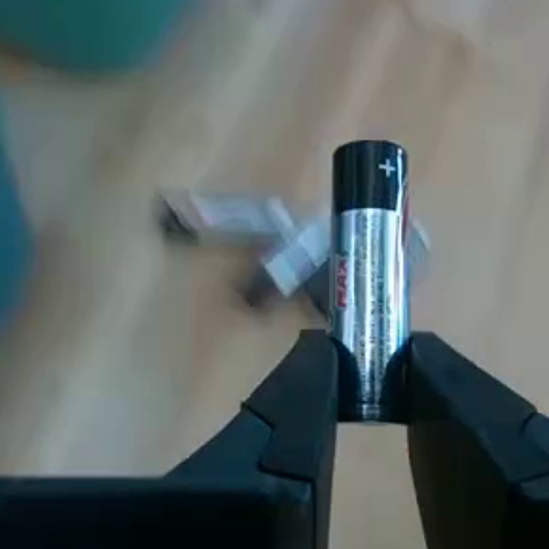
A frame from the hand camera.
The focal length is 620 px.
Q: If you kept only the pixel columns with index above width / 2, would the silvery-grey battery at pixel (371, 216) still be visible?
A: yes
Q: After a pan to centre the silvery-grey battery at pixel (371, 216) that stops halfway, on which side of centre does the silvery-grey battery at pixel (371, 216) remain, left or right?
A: right
